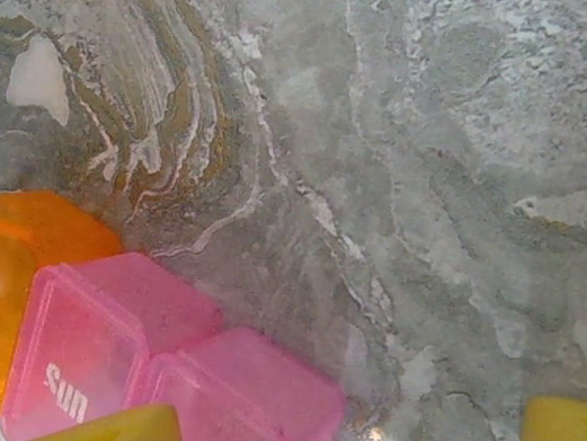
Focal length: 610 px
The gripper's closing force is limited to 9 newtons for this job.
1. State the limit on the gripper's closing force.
The closing force is limited to 9 newtons.
2. From the camera's point of view, which is nearer: pixel 559,437 or the containers @ 157,386? Answer in JSON.
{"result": "pixel 559,437"}
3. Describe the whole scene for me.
A grey, marble-patterned surface with white veins and brownish swirls fills most of the view. At the lower left are translucent pink and orange plastic compartments, one of them with white lettering. Yellow tips, probably the gripper's fingers, show at the bottom edge.
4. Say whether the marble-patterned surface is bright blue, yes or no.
No, it's mostly grey.
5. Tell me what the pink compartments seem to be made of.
Translucent plastic.
